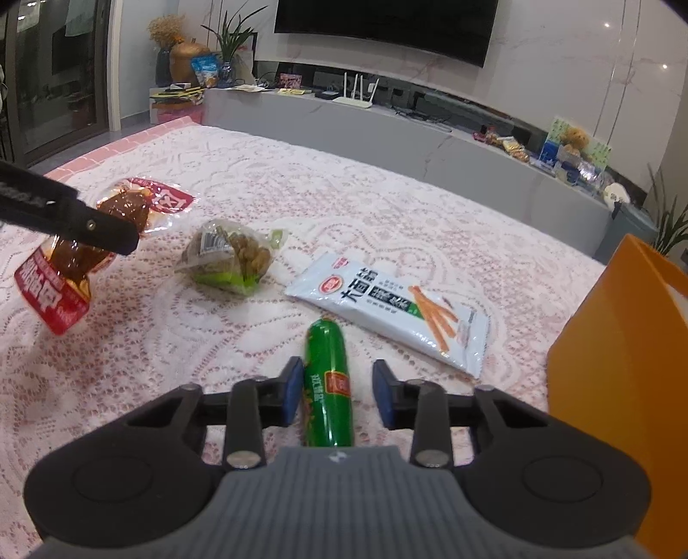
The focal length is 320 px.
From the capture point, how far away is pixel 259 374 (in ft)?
0.569

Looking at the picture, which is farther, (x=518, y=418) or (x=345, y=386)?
(x=345, y=386)

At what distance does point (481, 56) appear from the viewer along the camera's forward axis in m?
1.159

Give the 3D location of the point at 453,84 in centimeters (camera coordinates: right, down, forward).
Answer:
(60.2, -109.4, 138.6)

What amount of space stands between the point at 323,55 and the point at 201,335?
197.2 cm

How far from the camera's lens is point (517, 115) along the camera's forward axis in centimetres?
133.4

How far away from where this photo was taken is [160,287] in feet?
0.689

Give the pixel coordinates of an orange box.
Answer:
(619, 366)

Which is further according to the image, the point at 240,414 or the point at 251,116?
the point at 251,116

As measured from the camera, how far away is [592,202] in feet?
3.837

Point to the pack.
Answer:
(60,275)

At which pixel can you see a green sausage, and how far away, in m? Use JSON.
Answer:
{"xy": [327, 383], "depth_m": 0.135}

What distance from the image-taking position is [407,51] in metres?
1.357

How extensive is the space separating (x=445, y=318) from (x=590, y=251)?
5.455ft

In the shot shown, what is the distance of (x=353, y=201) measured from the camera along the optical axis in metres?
0.353

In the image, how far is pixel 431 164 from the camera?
147.2 cm

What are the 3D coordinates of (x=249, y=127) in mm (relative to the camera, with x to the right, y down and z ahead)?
(-556, -994, 1739)

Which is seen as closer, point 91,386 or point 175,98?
point 91,386

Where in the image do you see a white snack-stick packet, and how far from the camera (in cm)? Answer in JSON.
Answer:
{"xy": [396, 308], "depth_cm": 21.3}

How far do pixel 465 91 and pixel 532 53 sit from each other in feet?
1.494

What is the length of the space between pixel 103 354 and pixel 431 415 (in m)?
0.190
